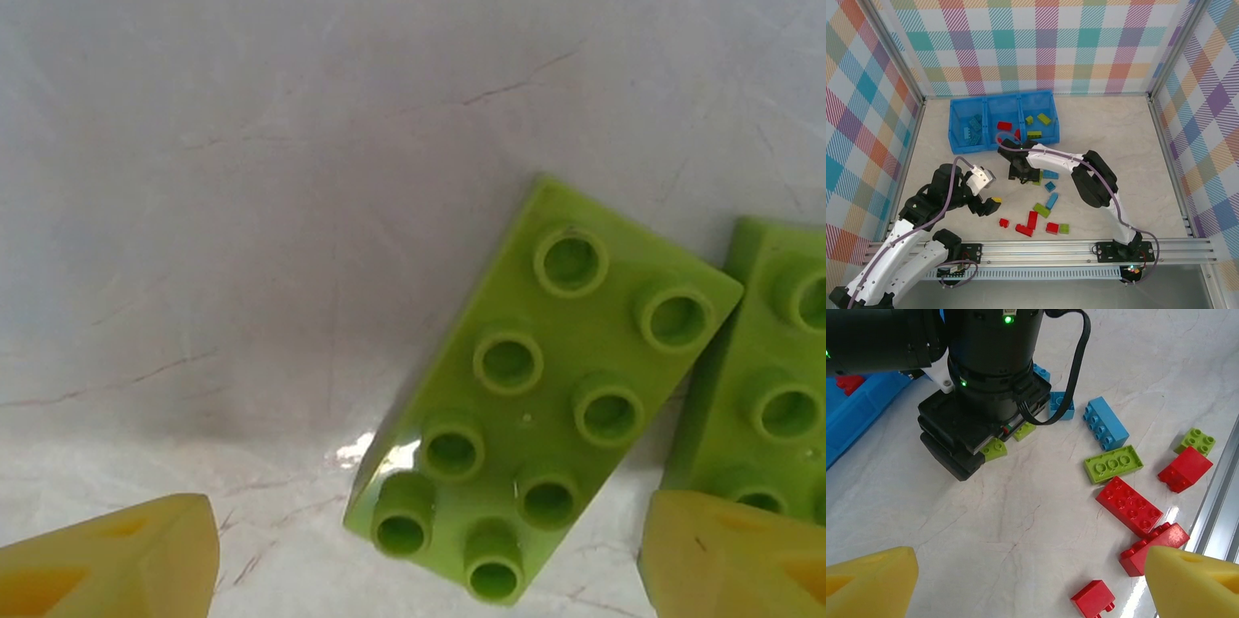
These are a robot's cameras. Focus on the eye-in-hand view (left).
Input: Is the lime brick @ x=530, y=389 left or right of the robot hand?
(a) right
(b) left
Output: a
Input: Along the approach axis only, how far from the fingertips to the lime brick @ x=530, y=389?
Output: 0.8 cm
